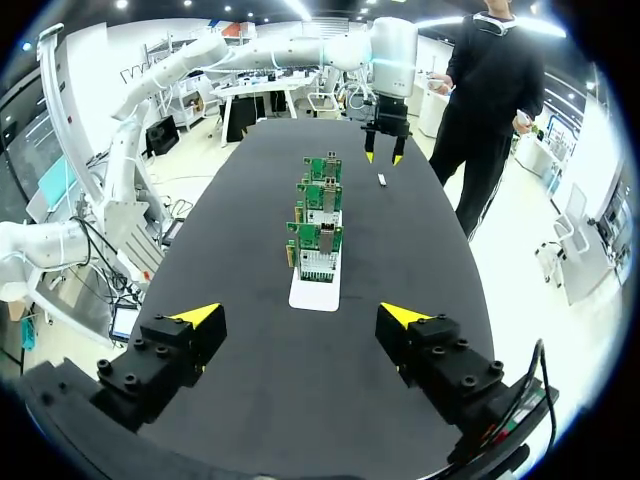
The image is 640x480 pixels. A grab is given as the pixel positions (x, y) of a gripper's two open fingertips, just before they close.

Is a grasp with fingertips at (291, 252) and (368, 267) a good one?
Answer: No

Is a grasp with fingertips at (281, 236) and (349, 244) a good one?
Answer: Yes

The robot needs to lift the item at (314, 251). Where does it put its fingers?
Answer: [[279, 235], [351, 243]]

